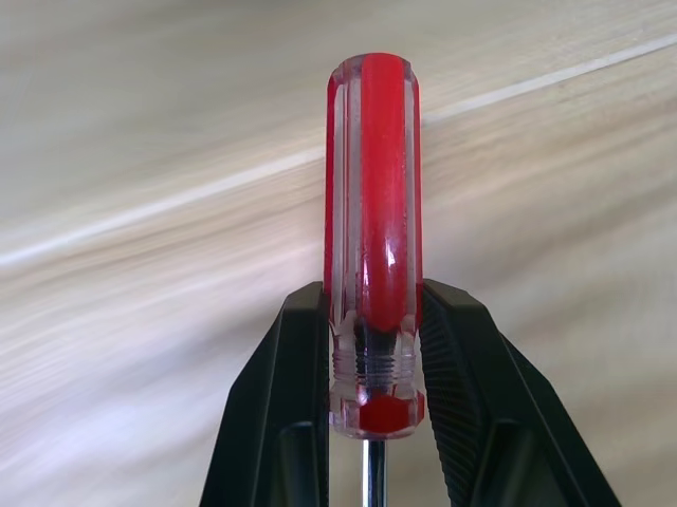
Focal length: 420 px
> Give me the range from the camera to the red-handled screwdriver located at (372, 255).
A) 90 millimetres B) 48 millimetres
A) 90 millimetres
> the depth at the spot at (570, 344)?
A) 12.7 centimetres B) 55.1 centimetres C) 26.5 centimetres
A) 12.7 centimetres
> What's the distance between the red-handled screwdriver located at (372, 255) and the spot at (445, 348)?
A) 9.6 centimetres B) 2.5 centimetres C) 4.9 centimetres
B) 2.5 centimetres
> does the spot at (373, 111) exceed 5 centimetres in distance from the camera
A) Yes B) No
A) Yes
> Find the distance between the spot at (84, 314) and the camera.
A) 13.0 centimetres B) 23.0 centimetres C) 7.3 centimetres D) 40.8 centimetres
A) 13.0 centimetres
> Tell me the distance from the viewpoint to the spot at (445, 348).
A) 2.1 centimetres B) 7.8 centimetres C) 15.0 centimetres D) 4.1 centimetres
B) 7.8 centimetres
